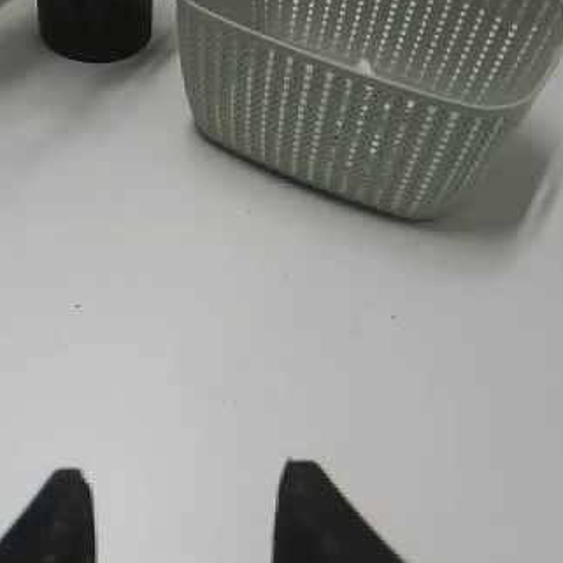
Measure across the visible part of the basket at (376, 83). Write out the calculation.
Physical span ~ 19.5 cm
Edges: (186, 92), (537, 92)
Span in pixels = 537 - 186 = 351 px
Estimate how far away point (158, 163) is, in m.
0.515
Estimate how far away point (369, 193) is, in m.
0.487
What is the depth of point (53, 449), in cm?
38.7
